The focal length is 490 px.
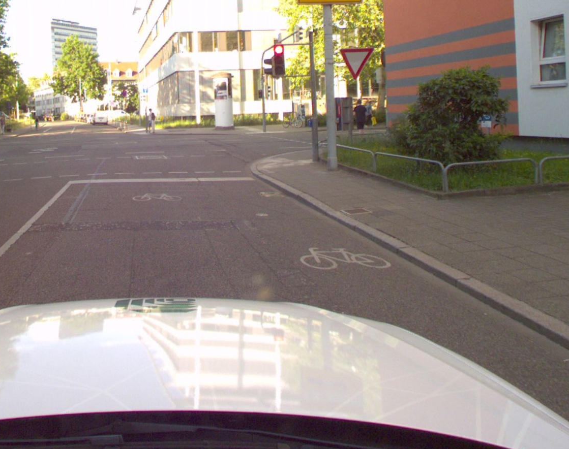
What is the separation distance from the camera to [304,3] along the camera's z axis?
35.9 feet

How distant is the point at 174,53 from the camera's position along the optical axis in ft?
151

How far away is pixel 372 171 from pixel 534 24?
220 inches

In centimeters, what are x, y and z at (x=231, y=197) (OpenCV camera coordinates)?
(-99, -47, 921)

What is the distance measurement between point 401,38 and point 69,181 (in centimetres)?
1190

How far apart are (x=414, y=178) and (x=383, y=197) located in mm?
1184

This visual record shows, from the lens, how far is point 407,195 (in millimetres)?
8833

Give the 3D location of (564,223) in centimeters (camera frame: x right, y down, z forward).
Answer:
(306, -12, 691)

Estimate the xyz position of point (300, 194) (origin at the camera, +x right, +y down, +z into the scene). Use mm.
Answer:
(219, -537, 9319)

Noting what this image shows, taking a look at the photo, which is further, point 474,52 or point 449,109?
point 474,52

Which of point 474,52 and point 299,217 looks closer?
point 299,217

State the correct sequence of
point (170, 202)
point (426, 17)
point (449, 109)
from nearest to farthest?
point (170, 202)
point (449, 109)
point (426, 17)

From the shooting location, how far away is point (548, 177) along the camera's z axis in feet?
30.3

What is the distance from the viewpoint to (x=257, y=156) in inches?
652

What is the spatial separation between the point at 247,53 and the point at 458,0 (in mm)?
34137

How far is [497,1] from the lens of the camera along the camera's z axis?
13318 mm

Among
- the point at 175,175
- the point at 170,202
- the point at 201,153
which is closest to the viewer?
the point at 170,202

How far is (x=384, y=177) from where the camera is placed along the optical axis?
10171mm

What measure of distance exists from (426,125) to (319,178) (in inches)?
89.6

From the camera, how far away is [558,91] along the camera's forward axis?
12442 mm

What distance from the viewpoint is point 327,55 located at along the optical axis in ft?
108

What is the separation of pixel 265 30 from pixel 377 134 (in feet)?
117
